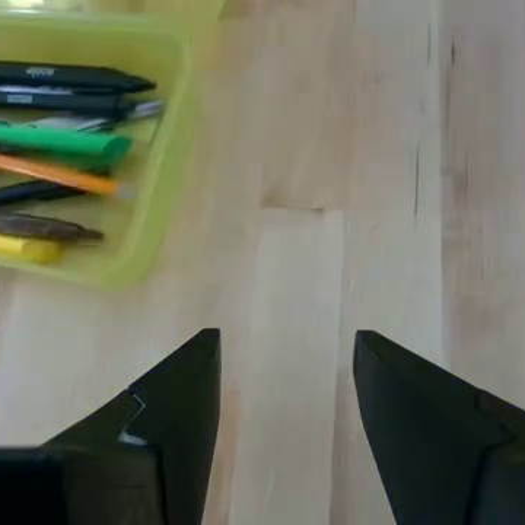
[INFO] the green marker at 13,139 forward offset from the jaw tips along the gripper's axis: 18 centimeters
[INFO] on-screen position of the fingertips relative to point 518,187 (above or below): Below
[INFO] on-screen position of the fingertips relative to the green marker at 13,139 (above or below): Below
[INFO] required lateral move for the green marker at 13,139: Left
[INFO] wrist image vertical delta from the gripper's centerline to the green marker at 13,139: 3 centimeters up
